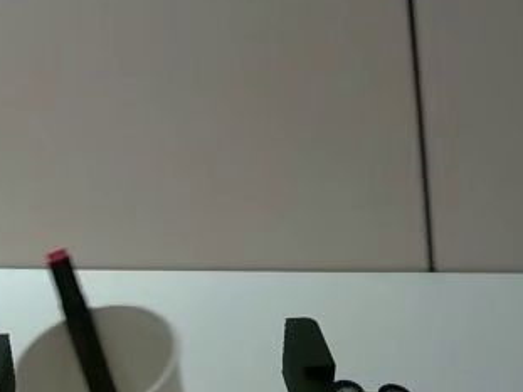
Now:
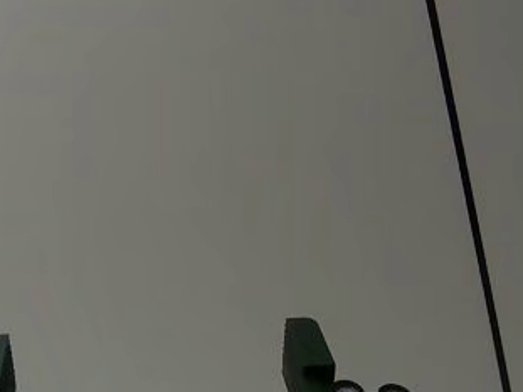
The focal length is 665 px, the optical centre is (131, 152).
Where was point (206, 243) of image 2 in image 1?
[188, 34]
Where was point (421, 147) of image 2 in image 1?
out of view
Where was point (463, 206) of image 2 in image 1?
[401, 8]
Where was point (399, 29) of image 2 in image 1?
out of view
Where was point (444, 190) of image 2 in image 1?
out of view
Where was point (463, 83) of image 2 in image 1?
out of view
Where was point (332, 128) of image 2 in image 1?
out of view
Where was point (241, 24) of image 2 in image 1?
out of view
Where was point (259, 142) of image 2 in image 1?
out of view
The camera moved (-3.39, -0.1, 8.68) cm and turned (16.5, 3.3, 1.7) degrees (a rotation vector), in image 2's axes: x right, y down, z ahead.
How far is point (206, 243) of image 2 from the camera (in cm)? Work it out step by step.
Match in image 1: (188, 34)
Lens distortion: small
With the camera's turn undone = (188, 34) rotated by (-16.5, -3.3, -1.7) degrees = (148, 226)
Shift in x = 148 - 206 = -58 px
Pixels from centre = 148 - 131 = 17 px
Depth = (focal length * move right - pixels from centre * move ahead) / shift = (665 * (-3.39) - 17 * 8.68) / (-58) = (-2254.35 - 147.56) / (-58) = -2401.91 / (-58) = 41.4 cm
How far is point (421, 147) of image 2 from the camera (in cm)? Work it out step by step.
Match in image 1: out of view, so can't triangulate
Estimated depth: about 36.7 cm
